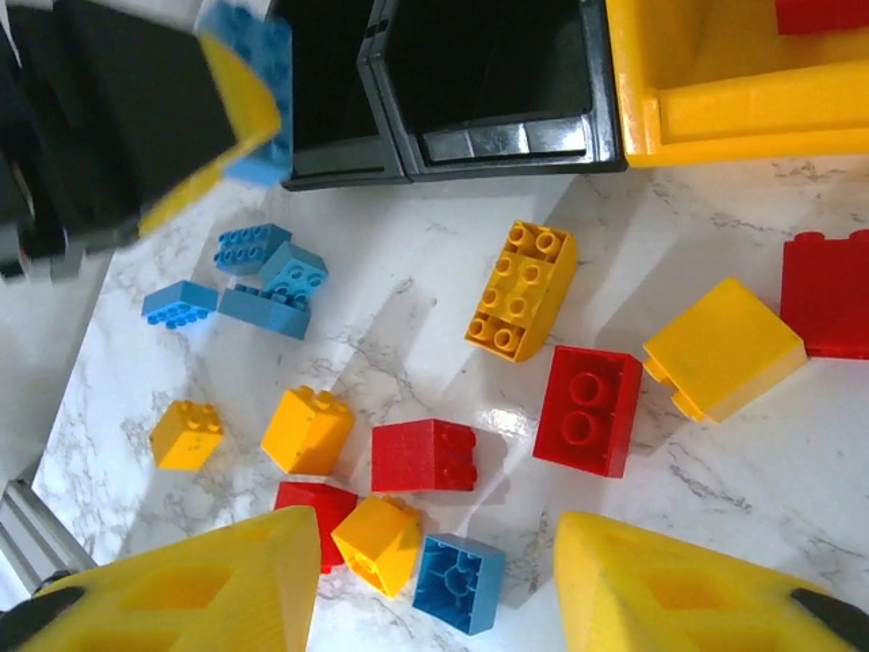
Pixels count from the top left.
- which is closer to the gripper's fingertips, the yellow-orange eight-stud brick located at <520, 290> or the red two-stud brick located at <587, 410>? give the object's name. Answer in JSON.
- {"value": "red two-stud brick"}
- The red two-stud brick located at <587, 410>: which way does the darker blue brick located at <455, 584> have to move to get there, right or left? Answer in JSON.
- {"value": "right"}
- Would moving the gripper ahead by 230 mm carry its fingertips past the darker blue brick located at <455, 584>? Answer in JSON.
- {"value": true}
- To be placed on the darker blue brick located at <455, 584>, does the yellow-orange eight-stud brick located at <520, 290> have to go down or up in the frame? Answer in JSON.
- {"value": "down"}
